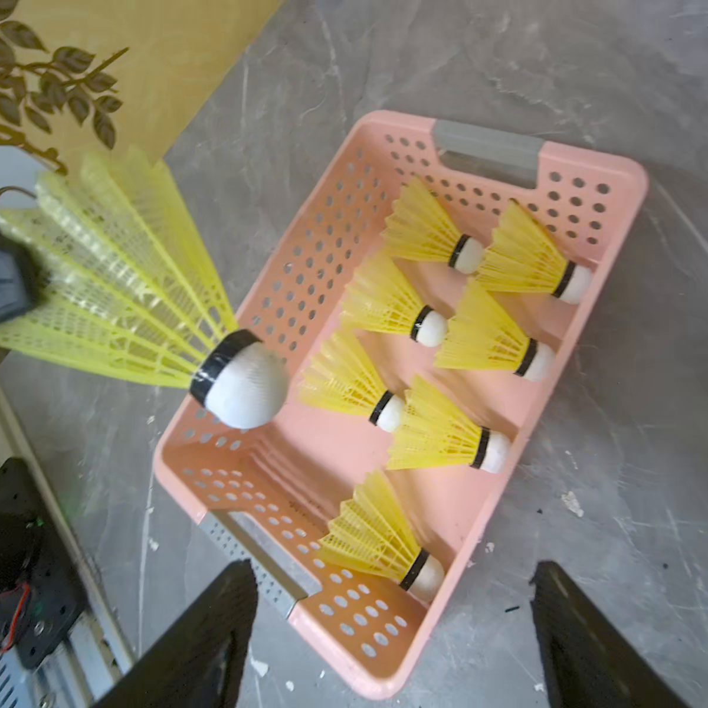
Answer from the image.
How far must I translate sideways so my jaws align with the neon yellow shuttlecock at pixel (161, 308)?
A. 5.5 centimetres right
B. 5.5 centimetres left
B. 5.5 centimetres left
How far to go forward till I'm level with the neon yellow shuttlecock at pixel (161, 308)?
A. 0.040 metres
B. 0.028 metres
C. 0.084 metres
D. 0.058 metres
B. 0.028 metres
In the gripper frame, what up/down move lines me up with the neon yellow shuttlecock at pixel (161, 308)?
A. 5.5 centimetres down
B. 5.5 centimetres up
B. 5.5 centimetres up
